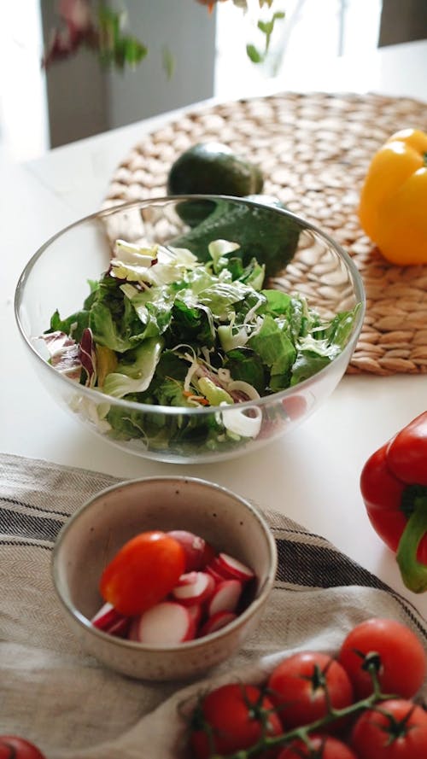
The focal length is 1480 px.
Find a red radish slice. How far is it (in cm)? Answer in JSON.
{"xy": [166, 625], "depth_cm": 76.7}
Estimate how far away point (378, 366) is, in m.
1.039
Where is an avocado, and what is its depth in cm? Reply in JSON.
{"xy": [247, 232], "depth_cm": 108.3}
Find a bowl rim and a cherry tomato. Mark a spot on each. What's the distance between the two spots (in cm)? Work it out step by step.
Bowl rim: pixel (188, 409), depth ≈ 87.0 cm
Cherry tomato: pixel (143, 572), depth ≈ 76.9 cm
Gap in the image plane ≈ 8.5 cm
Depth gap = 87.0 - 76.9 = 10.1 cm
Straight-line distance = sqrt(gap in the image plane^2 + depth gap^2) = sqrt(8.5^2 + 10.1^2) = 13.2 cm
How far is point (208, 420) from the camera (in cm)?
88.4
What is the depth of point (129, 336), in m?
0.954
